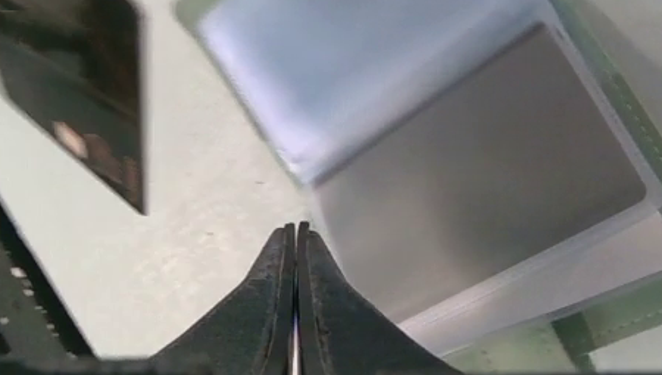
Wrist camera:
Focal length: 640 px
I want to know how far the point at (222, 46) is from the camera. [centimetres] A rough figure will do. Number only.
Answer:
22
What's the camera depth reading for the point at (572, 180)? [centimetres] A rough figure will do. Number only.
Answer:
16
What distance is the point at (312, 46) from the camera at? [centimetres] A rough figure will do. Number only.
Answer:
20
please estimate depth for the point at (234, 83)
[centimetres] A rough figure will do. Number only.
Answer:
22
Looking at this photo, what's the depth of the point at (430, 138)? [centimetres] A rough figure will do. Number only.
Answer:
18
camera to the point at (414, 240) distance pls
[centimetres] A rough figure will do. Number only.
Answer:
18
